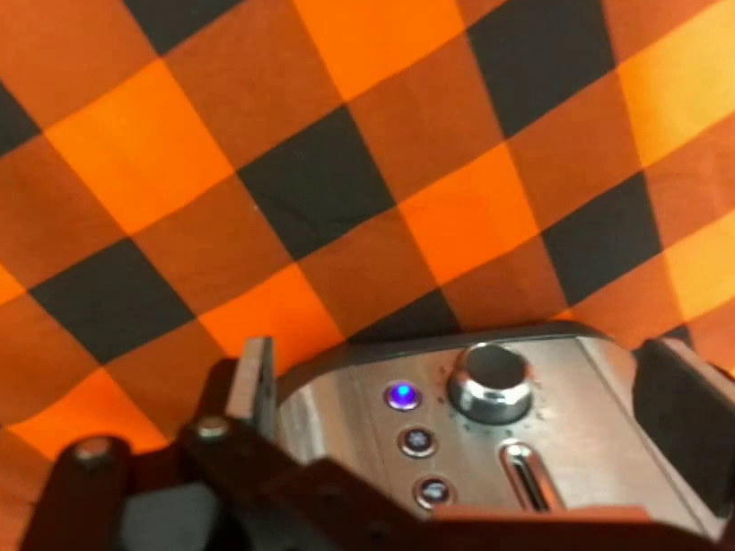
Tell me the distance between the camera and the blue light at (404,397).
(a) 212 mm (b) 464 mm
(a) 212 mm
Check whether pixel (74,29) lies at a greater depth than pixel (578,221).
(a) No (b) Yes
(a) No
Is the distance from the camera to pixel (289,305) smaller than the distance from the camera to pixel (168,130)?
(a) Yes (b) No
(b) No
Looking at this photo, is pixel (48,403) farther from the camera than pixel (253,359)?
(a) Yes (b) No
(a) Yes
